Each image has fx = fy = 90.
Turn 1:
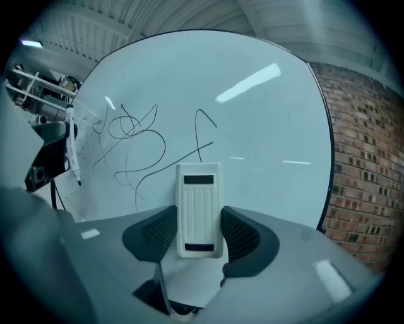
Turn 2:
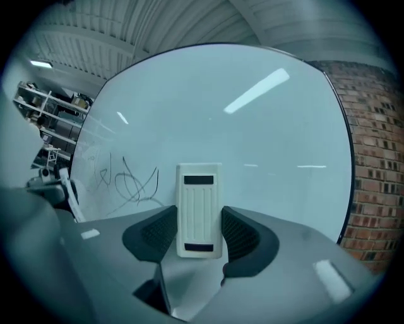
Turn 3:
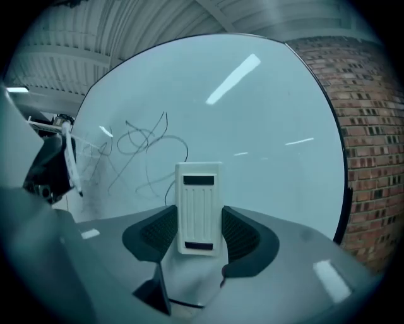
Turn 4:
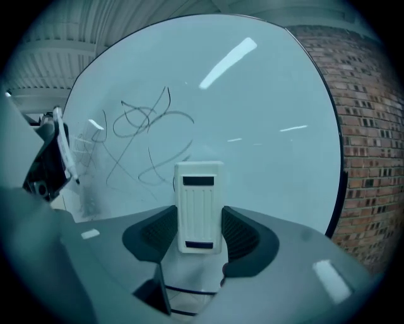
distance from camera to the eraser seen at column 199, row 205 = 9.3 cm
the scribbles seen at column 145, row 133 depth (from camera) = 13.4 cm
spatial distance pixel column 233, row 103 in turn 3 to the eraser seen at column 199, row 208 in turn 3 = 16.3 cm
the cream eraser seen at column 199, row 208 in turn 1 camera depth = 9.2 cm
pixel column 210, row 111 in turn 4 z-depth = 12.7 cm
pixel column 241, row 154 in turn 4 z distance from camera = 12.5 cm
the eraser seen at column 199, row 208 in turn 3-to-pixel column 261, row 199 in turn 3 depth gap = 2.3 cm
